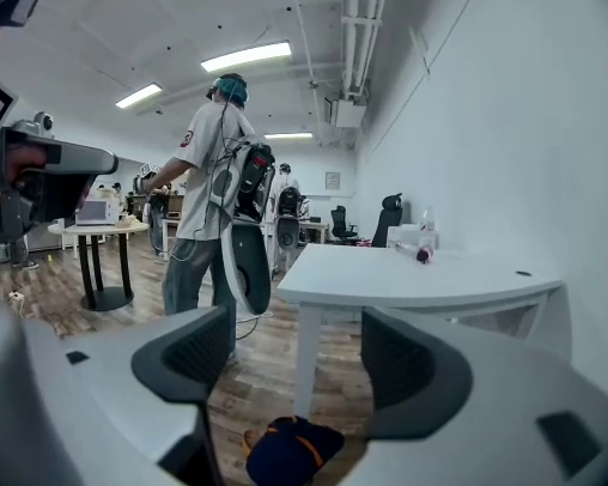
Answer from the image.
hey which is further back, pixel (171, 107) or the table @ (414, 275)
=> pixel (171, 107)
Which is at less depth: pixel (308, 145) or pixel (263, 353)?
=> pixel (263, 353)
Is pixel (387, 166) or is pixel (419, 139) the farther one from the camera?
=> pixel (387, 166)
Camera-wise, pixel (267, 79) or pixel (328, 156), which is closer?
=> pixel (267, 79)
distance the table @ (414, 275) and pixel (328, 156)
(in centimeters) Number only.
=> 525
